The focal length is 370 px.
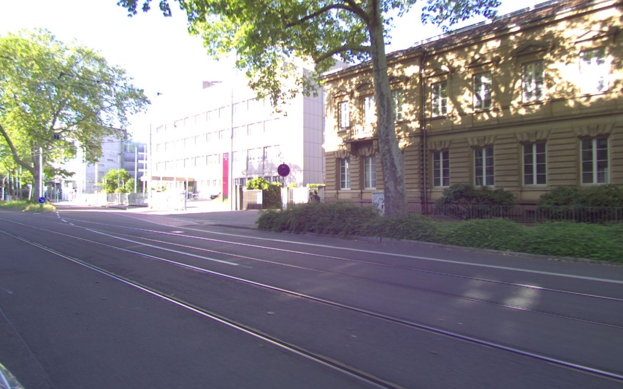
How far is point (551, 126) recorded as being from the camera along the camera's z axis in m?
19.3

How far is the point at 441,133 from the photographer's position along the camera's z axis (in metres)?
23.1

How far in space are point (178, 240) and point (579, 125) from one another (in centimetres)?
1904

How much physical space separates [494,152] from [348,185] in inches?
383

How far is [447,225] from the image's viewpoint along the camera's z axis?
11.6m

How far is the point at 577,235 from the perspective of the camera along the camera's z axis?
925 cm

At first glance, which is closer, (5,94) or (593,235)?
(593,235)

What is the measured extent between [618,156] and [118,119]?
50.3 m

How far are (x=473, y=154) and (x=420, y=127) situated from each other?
11.5 ft

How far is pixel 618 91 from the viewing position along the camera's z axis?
692 inches

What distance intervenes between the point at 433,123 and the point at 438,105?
2981mm

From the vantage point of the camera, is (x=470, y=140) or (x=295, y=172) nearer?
(x=470, y=140)

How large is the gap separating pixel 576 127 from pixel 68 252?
21.5 meters

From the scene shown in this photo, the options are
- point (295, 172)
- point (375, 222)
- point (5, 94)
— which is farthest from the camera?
point (295, 172)

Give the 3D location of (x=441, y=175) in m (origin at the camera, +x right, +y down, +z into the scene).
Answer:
(8.04, -1.15, 23.46)

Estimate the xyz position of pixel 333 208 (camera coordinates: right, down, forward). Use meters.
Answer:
(0.82, 0.54, 14.55)

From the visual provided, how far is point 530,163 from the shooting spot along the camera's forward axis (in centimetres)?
2337

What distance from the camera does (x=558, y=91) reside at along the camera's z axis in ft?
62.7

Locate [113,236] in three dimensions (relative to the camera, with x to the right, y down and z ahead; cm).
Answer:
(-641, 131, 1185)

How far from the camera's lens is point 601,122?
17930mm

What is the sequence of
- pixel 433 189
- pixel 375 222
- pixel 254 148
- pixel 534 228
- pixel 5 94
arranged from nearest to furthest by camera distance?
1. pixel 534 228
2. pixel 375 222
3. pixel 433 189
4. pixel 5 94
5. pixel 254 148

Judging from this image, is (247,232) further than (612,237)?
Yes

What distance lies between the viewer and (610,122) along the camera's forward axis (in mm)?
17735
